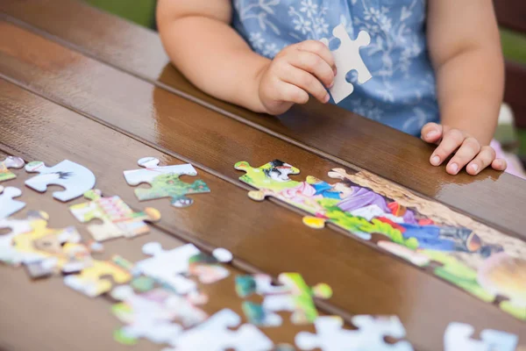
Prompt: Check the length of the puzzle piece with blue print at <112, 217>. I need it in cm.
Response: Roughly 5.5 cm.

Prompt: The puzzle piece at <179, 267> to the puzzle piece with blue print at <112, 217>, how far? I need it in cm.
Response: Roughly 5.9 cm.

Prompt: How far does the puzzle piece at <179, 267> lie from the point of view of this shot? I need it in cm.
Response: Roughly 55.9 cm.

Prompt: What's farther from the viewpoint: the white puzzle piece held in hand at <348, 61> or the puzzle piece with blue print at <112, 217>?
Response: The white puzzle piece held in hand.

